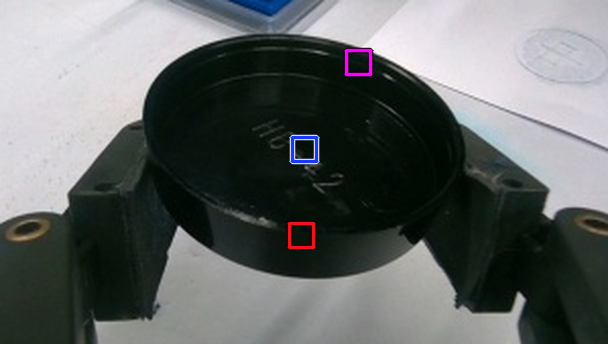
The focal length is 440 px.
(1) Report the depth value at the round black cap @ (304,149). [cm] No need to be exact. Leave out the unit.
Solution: 10
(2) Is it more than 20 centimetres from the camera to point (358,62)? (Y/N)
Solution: N
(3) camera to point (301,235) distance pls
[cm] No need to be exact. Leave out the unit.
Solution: 7
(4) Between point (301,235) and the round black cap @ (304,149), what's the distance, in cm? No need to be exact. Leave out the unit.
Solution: 4
